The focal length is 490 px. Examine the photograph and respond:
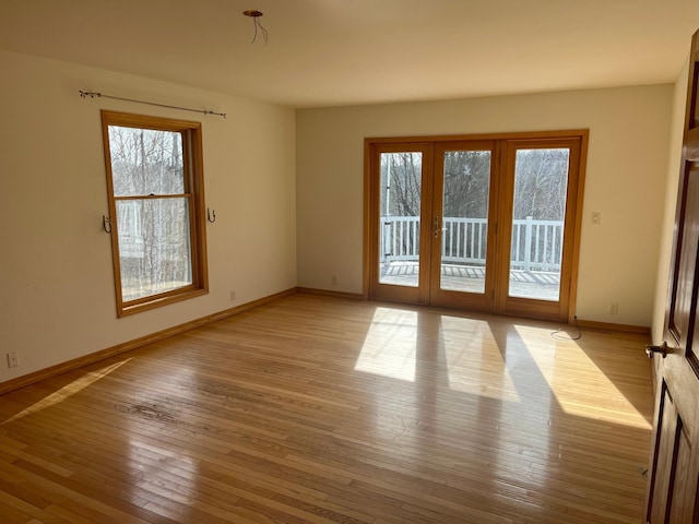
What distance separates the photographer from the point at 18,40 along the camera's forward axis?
3068 mm

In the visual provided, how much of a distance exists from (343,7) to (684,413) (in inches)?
88.4

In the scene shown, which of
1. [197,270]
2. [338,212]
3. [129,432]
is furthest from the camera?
[338,212]

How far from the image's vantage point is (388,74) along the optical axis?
4.05m

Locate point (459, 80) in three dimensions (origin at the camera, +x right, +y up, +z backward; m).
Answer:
(0.97, 1.60, -4.29)

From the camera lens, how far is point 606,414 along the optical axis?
3164mm

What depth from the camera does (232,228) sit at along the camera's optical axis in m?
5.42

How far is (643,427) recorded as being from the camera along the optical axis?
3.00 m

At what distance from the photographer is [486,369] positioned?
3918 millimetres

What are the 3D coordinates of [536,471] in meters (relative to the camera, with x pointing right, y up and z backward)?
(0.98, -1.09, -2.53)

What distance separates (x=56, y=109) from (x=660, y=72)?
477 cm

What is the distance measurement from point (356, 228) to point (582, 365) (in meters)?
3.09

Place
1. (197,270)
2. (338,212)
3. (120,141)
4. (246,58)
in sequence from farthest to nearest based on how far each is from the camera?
(338,212) → (197,270) → (120,141) → (246,58)

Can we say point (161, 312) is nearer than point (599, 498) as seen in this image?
No

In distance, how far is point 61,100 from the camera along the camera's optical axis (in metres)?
3.66

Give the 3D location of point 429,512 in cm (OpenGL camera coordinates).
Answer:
(37, -114, -221)

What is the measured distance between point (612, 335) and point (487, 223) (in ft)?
5.56

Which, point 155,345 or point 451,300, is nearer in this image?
point 155,345

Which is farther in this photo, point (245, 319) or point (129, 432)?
point (245, 319)

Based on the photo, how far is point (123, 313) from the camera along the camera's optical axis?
14.0 ft

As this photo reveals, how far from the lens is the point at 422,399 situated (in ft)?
11.1

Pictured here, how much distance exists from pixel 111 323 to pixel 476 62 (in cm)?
366

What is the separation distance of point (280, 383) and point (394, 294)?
276 centimetres
